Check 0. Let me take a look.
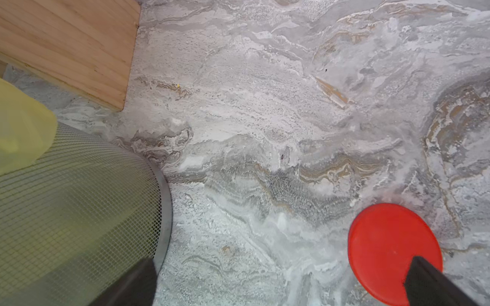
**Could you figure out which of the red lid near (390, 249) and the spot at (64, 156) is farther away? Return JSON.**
{"result": "spot at (64, 156)"}

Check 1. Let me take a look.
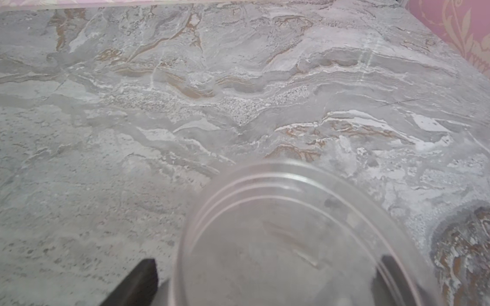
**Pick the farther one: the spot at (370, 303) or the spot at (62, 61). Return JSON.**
{"result": "spot at (62, 61)"}

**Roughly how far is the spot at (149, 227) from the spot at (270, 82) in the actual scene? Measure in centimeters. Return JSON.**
{"result_cm": 17.0}

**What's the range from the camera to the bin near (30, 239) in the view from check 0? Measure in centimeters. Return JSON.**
{"result_cm": 20.0}

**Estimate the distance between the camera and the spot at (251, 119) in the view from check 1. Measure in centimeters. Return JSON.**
{"result_cm": 26.4}

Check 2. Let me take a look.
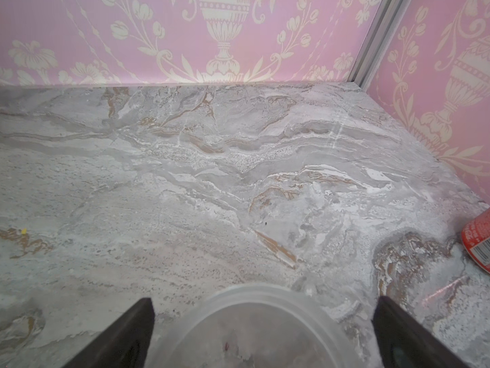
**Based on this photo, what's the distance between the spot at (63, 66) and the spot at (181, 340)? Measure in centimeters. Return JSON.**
{"result_cm": 40.6}

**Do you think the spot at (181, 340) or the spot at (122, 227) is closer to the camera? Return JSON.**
{"result": "spot at (181, 340)"}

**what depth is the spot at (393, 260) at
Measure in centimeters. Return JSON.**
{"result_cm": 22.8}

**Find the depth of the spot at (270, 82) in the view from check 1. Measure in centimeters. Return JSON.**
{"result_cm": 29.5}

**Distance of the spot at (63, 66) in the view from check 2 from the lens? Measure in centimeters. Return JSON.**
{"result_cm": 36.5}

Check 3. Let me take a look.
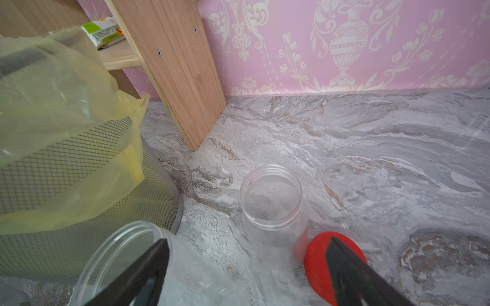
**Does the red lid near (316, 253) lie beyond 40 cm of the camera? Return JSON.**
{"result": false}

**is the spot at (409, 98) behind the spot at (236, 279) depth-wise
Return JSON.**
{"result": true}

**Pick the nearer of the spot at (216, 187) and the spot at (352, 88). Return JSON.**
{"result": "spot at (216, 187)"}

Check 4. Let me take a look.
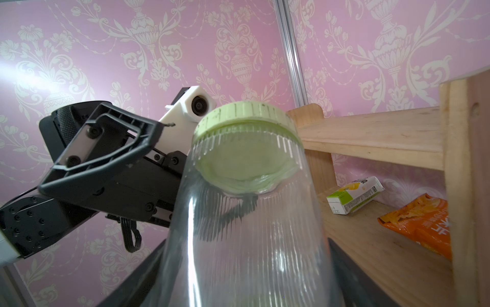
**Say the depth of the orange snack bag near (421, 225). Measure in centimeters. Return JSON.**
{"result_cm": 28.5}

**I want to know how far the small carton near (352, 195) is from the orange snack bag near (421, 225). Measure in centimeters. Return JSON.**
{"result_cm": 14.1}

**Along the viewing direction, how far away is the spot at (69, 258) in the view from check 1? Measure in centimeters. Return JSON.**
{"result_cm": 18.9}

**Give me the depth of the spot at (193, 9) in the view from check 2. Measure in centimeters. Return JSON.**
{"result_cm": 35.6}

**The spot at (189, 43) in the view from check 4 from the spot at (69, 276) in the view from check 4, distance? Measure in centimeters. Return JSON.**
{"result_cm": 77.0}

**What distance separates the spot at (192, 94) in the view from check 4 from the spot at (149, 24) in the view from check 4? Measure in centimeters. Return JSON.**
{"result_cm": 52.4}

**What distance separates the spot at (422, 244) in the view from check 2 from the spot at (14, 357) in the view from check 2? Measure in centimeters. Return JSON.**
{"result_cm": 35.9}

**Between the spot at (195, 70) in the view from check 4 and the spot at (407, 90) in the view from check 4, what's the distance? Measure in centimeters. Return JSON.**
{"result_cm": 58.2}

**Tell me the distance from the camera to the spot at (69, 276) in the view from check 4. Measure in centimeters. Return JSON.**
{"result_cm": 51.8}

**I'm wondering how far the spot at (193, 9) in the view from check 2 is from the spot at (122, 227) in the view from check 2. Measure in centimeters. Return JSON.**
{"result_cm": 32.0}

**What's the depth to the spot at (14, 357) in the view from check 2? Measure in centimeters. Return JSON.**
{"result_cm": 15.9}

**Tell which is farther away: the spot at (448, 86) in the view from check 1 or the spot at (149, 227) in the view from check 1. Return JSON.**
{"result": "spot at (448, 86) in the view from check 1"}

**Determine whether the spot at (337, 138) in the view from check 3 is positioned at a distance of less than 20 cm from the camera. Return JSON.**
{"result": false}

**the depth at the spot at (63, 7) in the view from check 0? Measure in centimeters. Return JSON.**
{"result_cm": 35.0}

